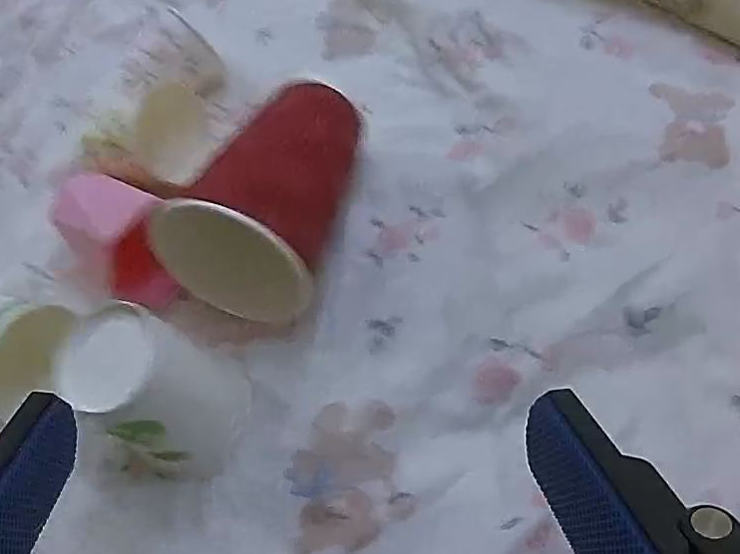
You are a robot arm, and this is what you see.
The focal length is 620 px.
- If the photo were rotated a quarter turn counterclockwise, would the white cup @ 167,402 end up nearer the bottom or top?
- bottom
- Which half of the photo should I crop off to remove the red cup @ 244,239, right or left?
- left
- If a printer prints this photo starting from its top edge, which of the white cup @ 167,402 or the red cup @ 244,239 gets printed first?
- the red cup
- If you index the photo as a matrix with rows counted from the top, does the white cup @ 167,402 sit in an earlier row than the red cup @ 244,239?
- no
